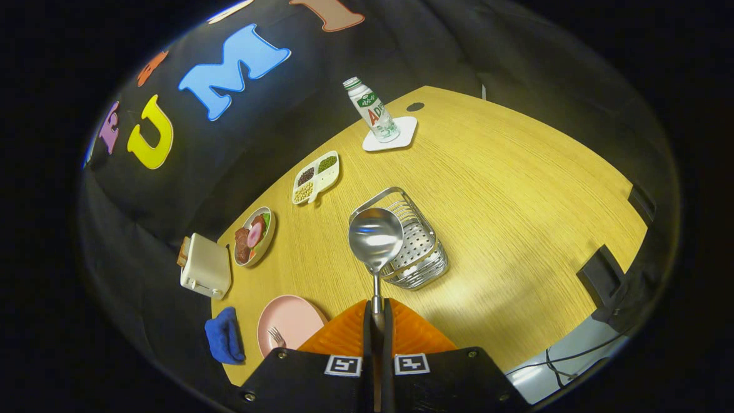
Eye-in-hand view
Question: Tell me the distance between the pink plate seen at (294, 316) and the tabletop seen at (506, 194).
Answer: Straight line: 41.2 centimeters.

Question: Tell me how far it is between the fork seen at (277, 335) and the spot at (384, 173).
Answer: They're about 42.8 centimeters apart.

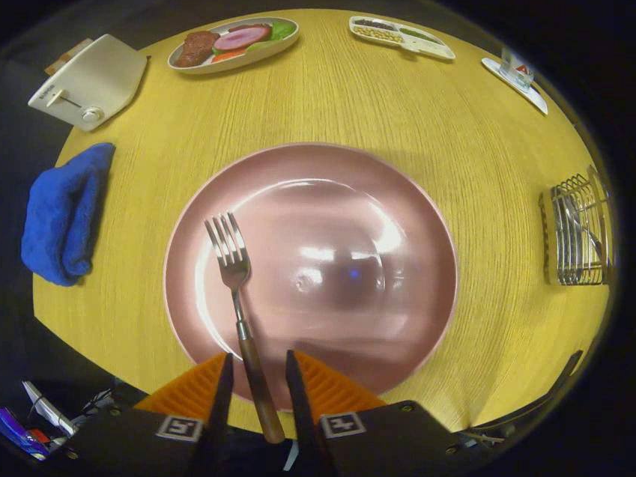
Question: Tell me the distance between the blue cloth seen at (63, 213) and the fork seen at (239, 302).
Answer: Straight line: 20.4 centimeters.

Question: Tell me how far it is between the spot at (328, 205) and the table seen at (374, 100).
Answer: They're about 13.8 centimeters apart.

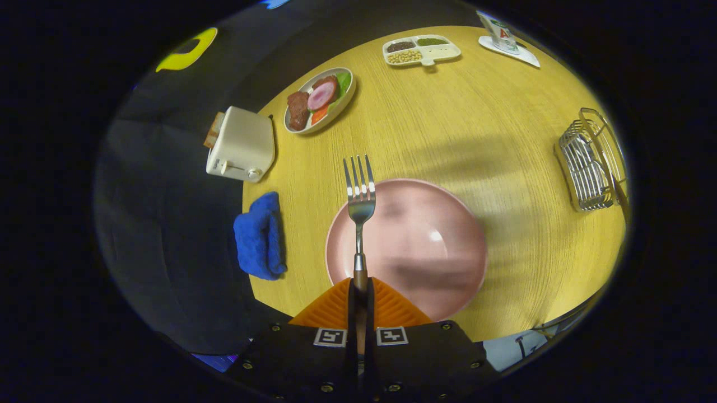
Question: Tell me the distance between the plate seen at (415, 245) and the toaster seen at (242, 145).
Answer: Straight line: 38.2 centimeters.

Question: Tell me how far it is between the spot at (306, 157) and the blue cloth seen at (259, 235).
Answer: They're about 18.4 centimeters apart.

